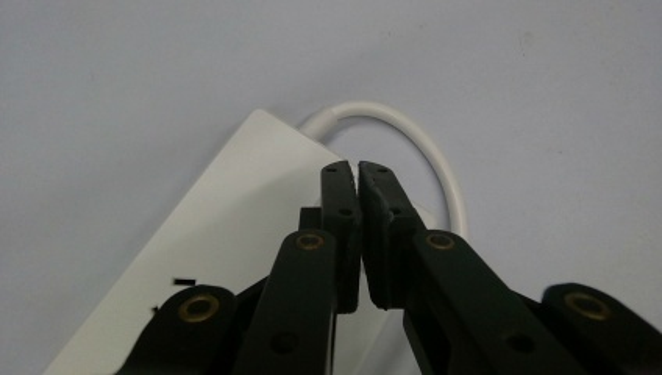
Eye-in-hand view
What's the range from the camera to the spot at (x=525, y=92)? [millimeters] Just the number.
174

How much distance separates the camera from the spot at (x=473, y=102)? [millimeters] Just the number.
170

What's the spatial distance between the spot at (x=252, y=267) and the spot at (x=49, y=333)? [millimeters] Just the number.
88

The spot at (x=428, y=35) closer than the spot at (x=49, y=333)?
No

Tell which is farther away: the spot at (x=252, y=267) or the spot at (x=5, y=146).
spot at (x=5, y=146)

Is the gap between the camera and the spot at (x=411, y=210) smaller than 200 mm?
Yes

